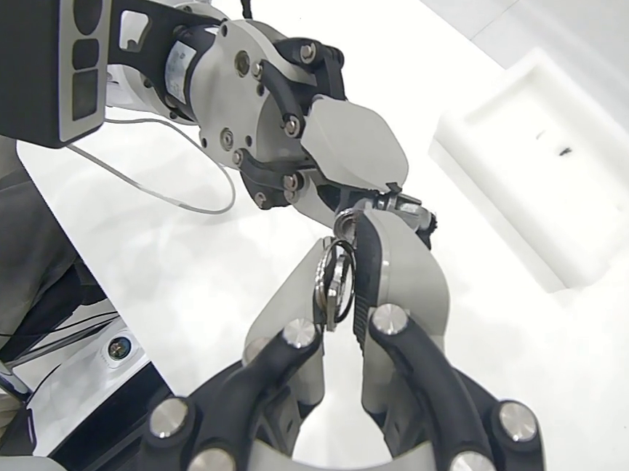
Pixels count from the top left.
1. is the shallow white foam tray seen at (553, 172) thinner than 20 cm across
(yes/no)
no
2. Could you estimate how far the shallow white foam tray seen at (553, 172) is from the camera? Round it. Use a full sentence.
Along the camera's viewing axis, the shallow white foam tray seen at (553, 172) is 43 cm out.
